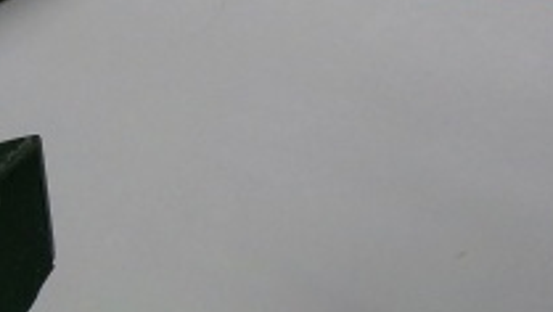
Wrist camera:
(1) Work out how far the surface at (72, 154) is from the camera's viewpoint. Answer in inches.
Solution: 12.5 inches
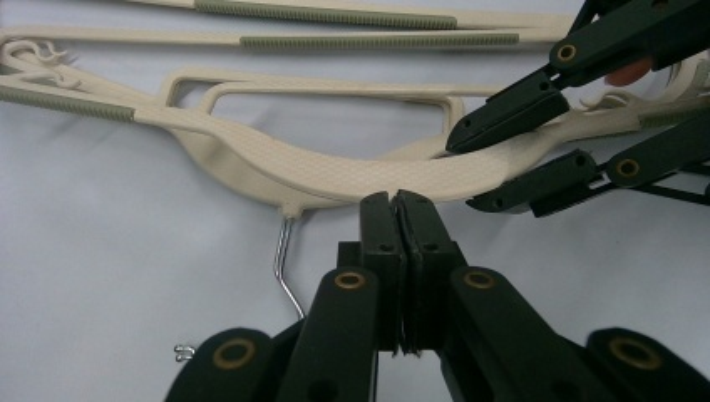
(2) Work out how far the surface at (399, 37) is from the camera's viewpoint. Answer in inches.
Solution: 7.9 inches
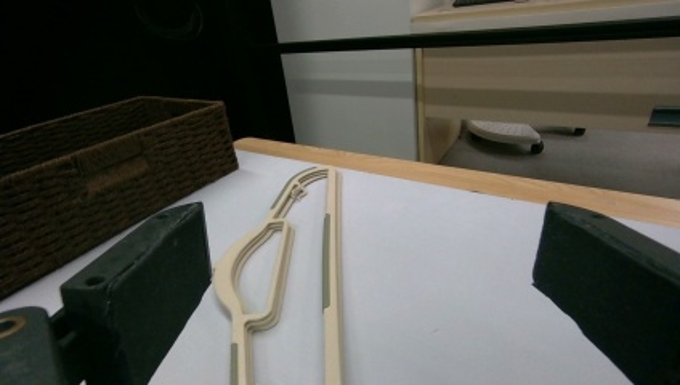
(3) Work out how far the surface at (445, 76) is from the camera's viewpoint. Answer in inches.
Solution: 57.0 inches
